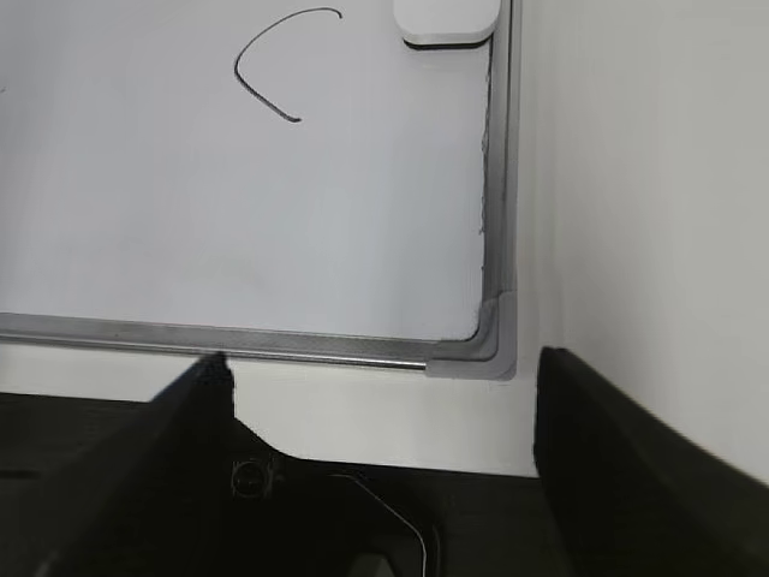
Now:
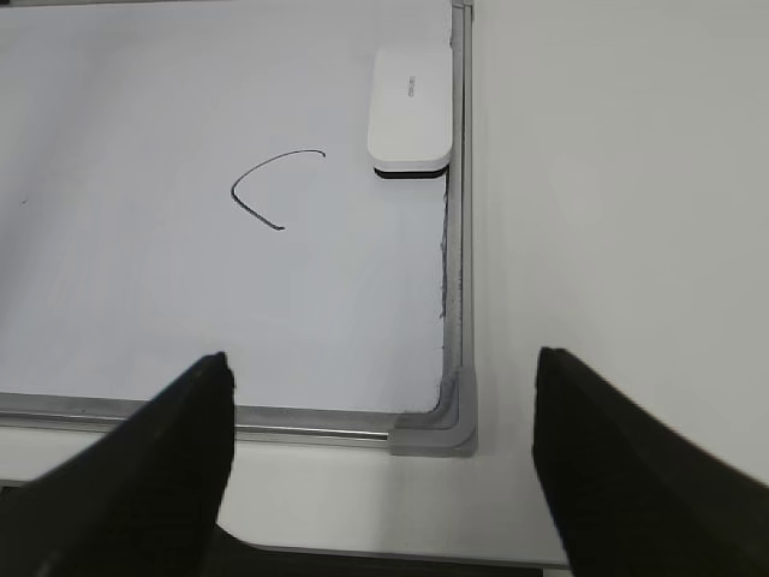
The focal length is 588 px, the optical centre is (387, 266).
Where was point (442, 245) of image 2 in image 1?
[484, 144]
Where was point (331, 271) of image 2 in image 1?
[357, 174]
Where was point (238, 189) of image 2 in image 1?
[242, 65]
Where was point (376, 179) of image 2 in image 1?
[405, 51]
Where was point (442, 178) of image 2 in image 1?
[485, 48]
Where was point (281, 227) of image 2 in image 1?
[297, 119]
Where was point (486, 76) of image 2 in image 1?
out of view
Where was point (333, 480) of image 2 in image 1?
[372, 402]
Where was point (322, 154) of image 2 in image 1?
[338, 14]
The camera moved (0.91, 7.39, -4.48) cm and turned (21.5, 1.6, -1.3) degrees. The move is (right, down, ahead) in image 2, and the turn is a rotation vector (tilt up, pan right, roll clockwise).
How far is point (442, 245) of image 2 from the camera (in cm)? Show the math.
Match in image 1: (484, 144)
Lens distortion: small
Without the rotation = (484, 144) rotated by (-21.5, -1.6, 1.3) degrees = (467, 369)
Parallax in y = 369 − 245 = 124 px
Pixels from centre = 369 − 266 = 103 px
Depth = (focal length × move down − pixels from centre × move ahead) ÷ parallax = (588 × 7.39 − 103 × (-4.48)) ÷ 124 = (4345.32 − (-461.44)) ÷ 124 = 4806.76 ÷ 124 = 38.8 cm
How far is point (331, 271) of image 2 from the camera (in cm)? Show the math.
Match in image 1: (357, 174)
Lens distortion: small
Without the rotation = (357, 174) rotated by (-21.5, -1.6, 1.3) degrees = (339, 397)
Parallax in y = 397 − 271 = 126 px
Pixels from centre = 397 − 266 = 131 px
Depth = (focal length × move down − pixels from centre × move ahead) ÷ parallax = (588 × 7.39 − 131 × (-4.48)) ÷ 126 = (4345.32 − (-586.88)) ÷ 126 = 4932.2 ÷ 126 = 39.1 cm
